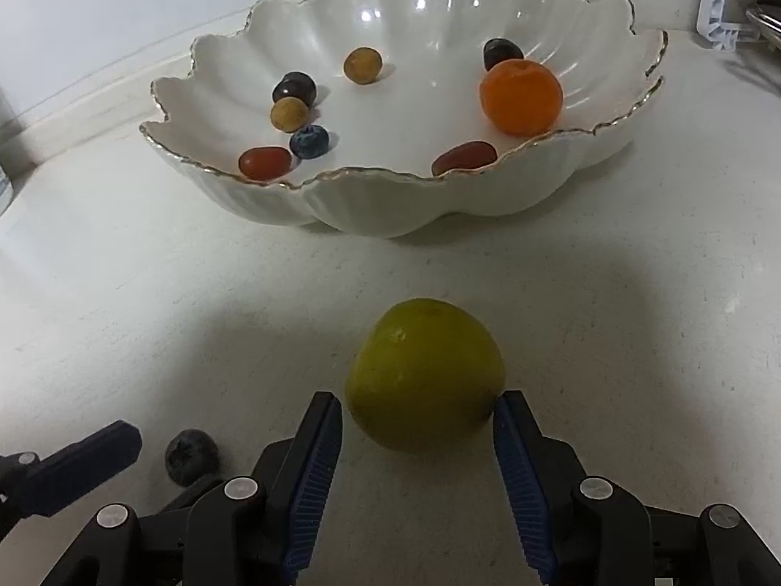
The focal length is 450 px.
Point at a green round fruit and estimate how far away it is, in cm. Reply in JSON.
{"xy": [424, 372], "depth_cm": 11.6}
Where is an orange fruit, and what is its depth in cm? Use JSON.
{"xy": [521, 97], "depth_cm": 21.4}
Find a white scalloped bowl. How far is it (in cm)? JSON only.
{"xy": [412, 208], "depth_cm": 15.4}
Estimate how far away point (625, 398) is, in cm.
14.7
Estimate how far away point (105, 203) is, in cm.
27.2
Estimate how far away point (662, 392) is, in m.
0.146
